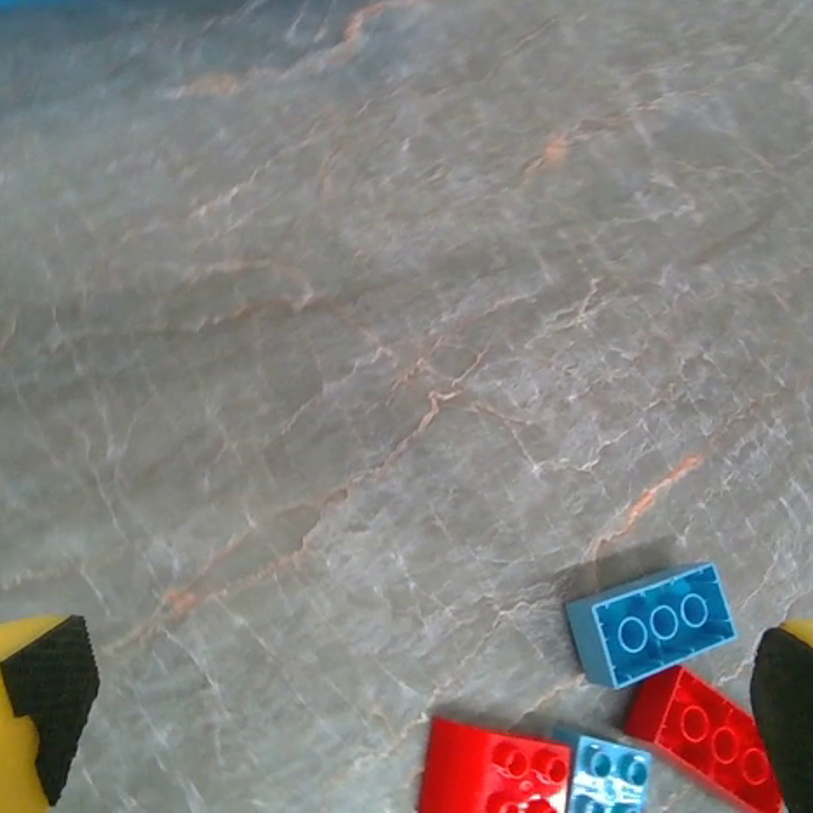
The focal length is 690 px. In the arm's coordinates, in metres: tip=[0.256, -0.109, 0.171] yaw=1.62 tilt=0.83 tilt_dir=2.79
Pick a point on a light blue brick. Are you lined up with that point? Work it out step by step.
Light blue brick: pixel (655, 622)
Where the gripper would land if lowered straight down: (251, 625)
Offset right in the picture ≈ 0.160 m
Offset up in the picture ≈ -0.002 m
Picture right, in the arm's axes = (cos(yaw), sin(yaw)) = (cos(1.62), sin(1.62)) = (-0.049, 0.999)
Picture up, in the arm's axes = (-sin(yaw), cos(yaw)) = (-0.999, -0.049)
Move = offset right · picture right + offset up · picture up = 0.160 · (-0.049, 0.999) + (-0.002) · (-0.999, -0.049) = (-0.006, 0.160) m
Goal = tip + move = (0.256, -0.109) + (-0.006, 0.160) = (0.250, 0.051) m
Distance to move = √((-0.006)² + 0.160²) = 0.160 m
Lined up (within 0.02 m)? 0.160 ≥ 0.02, so no
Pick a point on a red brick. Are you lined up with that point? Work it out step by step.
Red brick: pixel (707, 730)
Where the gripper would land if lowered straight down: (251, 625)
Offset right in the picture ≈ 0.174 m
Offset up in the picture ≈ -0.043 m
Picture right, in the arm's axes = (cos(yaw), sin(yaw)) = (cos(1.62), sin(1.62)) = (-0.049, 0.999)
Picture up, in the arm's axes = (-sin(yaw), cos(yaw)) = (-0.999, -0.049)
Move = offset right · picture right + offset up · picture up = 0.174 · (-0.049, 0.999) + (-0.043) · (-0.999, -0.049) = (0.034, 0.176) m
Goal = tip + move = (0.256, -0.109) + (0.034, 0.176) = (0.290, 0.067) m
Distance to move = √(0.034² + 0.176²) = 0.179 m
Lined up (within 0.02 m)? 0.179 ≥ 0.02, so no
